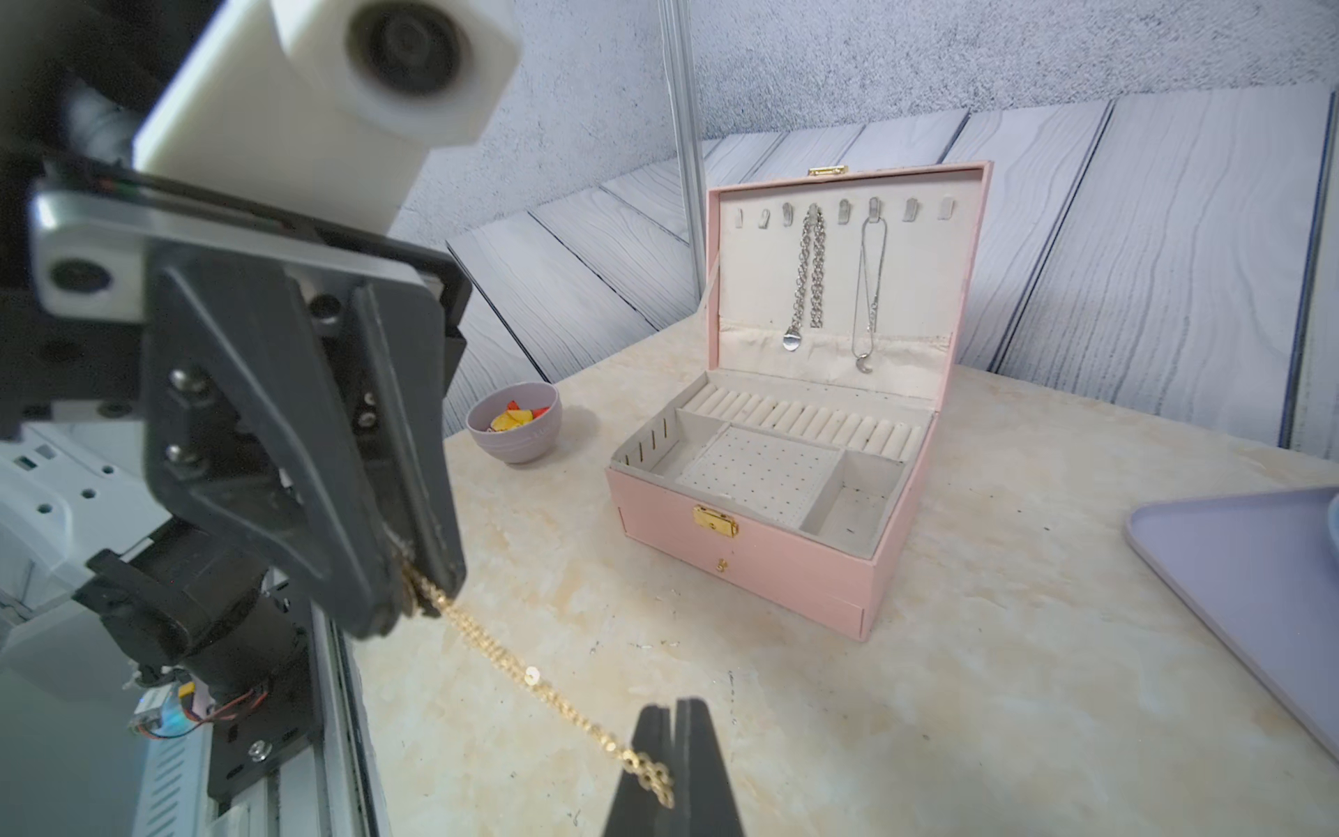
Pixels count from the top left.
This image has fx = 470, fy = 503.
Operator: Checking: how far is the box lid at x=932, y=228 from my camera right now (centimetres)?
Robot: 36.1
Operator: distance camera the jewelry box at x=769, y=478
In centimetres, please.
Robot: 35.7
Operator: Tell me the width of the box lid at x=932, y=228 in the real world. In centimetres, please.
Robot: 23.1
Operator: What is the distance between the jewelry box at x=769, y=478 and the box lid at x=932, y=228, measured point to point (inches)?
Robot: 8.6
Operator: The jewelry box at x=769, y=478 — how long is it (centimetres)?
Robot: 32.7
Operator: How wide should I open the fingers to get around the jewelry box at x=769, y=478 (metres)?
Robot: 0.233
